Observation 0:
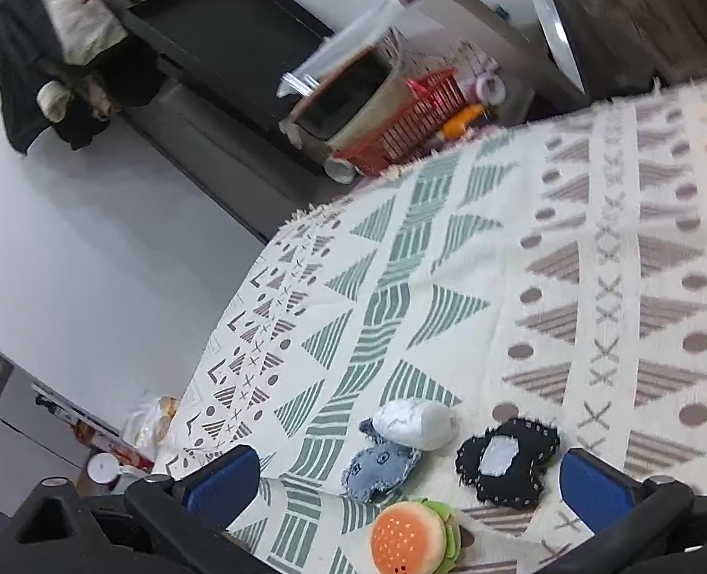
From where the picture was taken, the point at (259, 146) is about 86.1 cm away.
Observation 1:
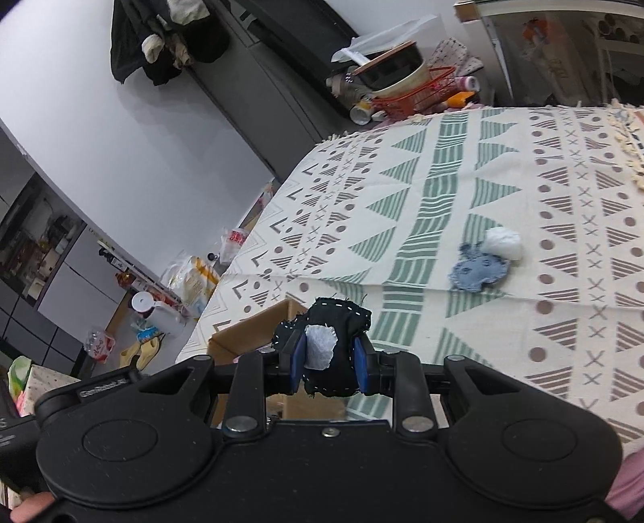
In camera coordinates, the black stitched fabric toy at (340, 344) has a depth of 12.6 cm.
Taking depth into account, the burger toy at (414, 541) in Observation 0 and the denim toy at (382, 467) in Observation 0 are 7.1 cm apart.
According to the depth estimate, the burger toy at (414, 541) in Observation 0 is 22.5 cm from the camera.
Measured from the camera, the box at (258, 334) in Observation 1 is 36.2 cm away.
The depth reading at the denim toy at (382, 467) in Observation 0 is 29.2 cm.
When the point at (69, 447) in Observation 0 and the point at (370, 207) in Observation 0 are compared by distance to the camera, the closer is the point at (370, 207) in Observation 0.
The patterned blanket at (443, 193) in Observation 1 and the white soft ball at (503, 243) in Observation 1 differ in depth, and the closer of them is the white soft ball.
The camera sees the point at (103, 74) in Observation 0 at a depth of 119.8 cm.
